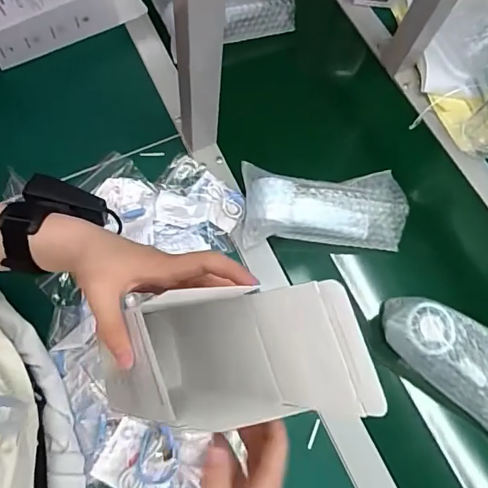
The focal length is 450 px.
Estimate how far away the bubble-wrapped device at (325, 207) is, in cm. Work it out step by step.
Opposite edges: (245, 201), (409, 211)
Actual size: about 21.0 cm
Size in the image = sqrt((409 - 245)^2 + (211 - 201)^2) = 164 px
Distance = focal length * actual size / size in the image = 450 * 21.0 / 164 = 57.6 cm
